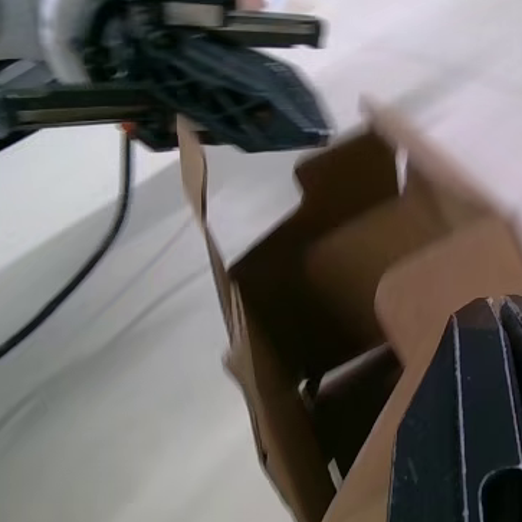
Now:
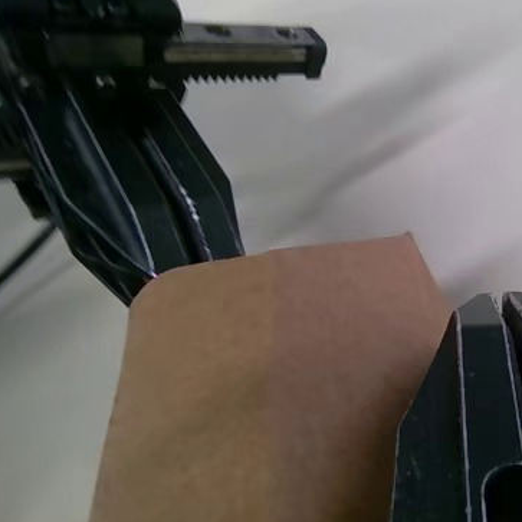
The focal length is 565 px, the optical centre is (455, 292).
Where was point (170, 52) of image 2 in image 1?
moved
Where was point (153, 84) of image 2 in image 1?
moved
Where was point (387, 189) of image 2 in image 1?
hidden
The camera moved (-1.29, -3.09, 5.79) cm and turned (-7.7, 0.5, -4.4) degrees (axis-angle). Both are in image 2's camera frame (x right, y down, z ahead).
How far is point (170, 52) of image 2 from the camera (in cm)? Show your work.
In image 1: it moved, so can't triangulate
Depth by eye ≈ 14.3 cm
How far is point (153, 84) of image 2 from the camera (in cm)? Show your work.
In image 1: it moved, so can't triangulate
Depth by eye ≈ 14.1 cm
